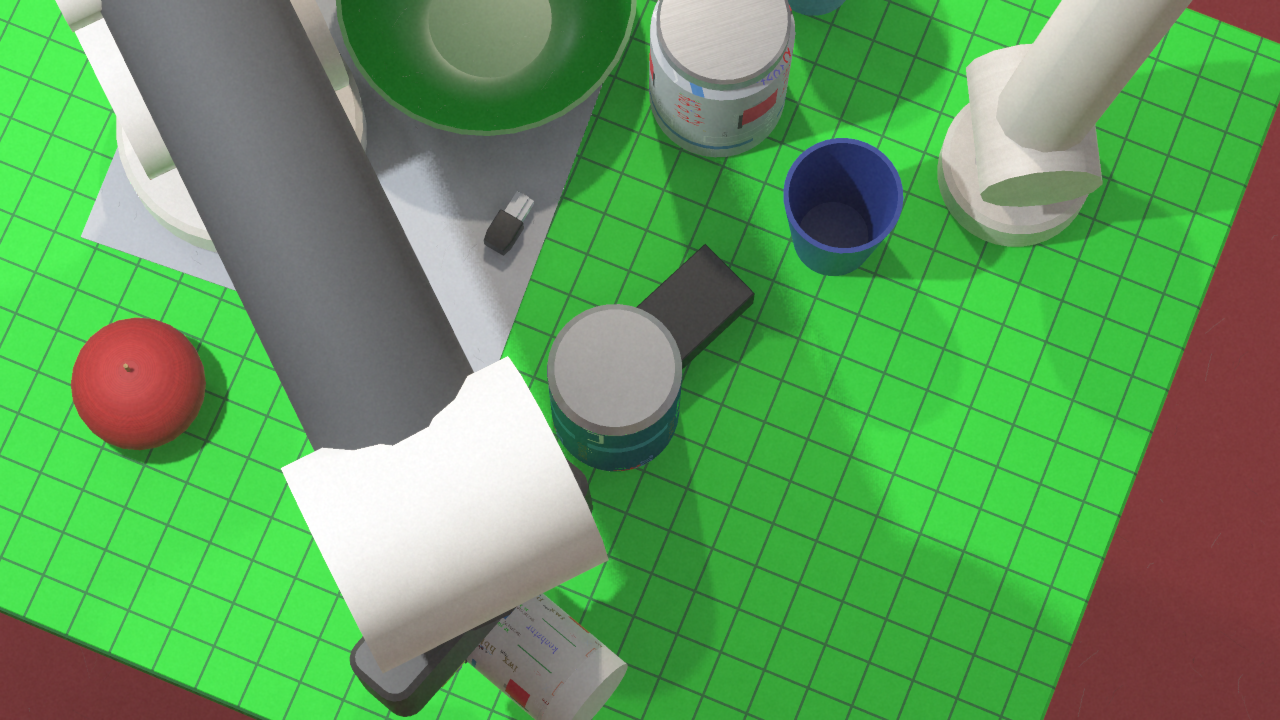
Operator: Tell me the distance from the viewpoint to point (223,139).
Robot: 1.40 m
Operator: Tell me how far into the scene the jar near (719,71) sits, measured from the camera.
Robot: 1.65 m
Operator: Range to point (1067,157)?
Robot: 1.64 m
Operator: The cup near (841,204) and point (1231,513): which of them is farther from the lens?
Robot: point (1231,513)
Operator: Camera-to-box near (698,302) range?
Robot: 1.73 m
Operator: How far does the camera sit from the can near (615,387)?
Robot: 1.63 m
